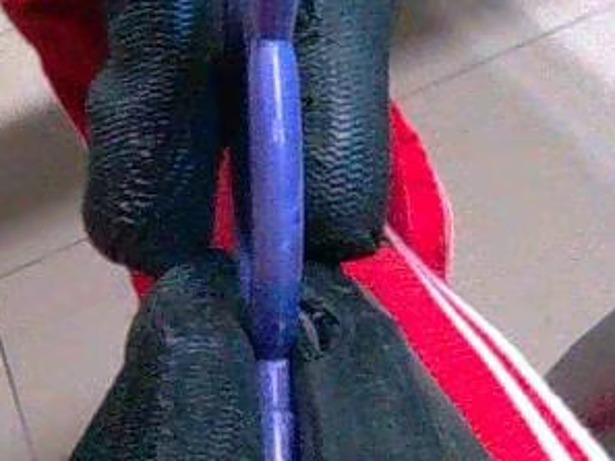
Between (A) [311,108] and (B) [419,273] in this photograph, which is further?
(B) [419,273]

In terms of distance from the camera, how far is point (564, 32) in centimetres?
132.7

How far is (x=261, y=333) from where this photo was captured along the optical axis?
7.6 centimetres

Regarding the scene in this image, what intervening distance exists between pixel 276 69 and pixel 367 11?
2.4cm

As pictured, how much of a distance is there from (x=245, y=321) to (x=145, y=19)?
0.036m

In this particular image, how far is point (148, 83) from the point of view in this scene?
8.9cm

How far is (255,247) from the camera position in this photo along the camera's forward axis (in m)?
0.077

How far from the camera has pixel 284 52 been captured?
0.250ft

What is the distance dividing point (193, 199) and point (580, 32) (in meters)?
1.335

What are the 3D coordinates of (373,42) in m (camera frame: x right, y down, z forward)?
(0.007, -0.021, 0.095)

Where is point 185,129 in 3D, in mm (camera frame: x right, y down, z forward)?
(-13, -11, 89)

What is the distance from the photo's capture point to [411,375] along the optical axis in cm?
7.3

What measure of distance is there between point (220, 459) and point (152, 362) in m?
0.012

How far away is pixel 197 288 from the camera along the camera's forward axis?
0.259 ft

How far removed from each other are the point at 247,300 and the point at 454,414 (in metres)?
0.020

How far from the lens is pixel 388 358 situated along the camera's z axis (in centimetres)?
7.3

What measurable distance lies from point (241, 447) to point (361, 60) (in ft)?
0.151

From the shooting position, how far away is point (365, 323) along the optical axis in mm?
77

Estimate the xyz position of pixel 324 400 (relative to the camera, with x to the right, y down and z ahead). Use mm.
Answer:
(1, 14, 68)
